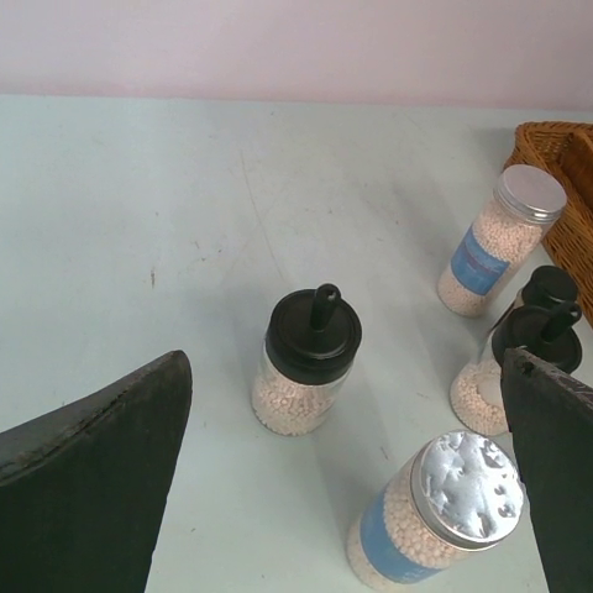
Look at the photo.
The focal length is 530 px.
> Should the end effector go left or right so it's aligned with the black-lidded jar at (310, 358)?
For the black-lidded jar at (310, 358), it's left.
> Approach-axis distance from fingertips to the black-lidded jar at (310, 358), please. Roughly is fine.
0.10 metres or so.
